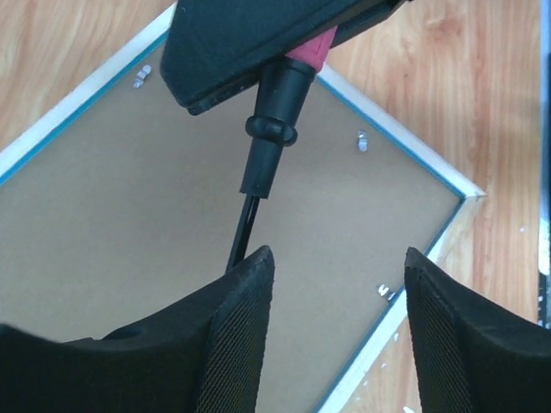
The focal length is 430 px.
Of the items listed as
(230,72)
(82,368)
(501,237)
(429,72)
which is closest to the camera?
(82,368)

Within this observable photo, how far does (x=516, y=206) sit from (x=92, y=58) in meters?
0.421

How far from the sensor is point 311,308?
35.7 cm

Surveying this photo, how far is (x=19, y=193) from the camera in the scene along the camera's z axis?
1.203ft

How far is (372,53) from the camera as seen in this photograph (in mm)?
417

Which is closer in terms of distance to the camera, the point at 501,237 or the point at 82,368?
the point at 82,368

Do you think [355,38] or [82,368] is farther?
[355,38]

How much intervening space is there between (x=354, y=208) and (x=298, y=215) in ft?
0.166

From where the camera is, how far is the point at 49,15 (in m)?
0.409

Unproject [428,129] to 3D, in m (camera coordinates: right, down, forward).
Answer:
(0.152, -0.077, 0.403)

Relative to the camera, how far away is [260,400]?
0.342 meters

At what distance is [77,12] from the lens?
16.17 inches

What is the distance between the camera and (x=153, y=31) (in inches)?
15.46

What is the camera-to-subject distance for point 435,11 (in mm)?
432

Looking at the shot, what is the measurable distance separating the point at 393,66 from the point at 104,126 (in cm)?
27.4

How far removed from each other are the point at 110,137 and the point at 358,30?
28.5cm

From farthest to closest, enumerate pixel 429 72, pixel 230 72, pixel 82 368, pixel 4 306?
pixel 429 72, pixel 4 306, pixel 230 72, pixel 82 368

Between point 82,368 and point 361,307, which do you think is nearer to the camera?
point 82,368

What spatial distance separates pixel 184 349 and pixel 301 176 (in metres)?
0.314

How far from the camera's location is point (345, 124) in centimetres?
39.1

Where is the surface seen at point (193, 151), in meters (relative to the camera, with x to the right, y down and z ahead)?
(-0.069, -0.047, 0.379)

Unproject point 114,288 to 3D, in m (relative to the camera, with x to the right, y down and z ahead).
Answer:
(-0.124, 0.064, 0.354)

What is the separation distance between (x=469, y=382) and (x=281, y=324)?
0.965 feet
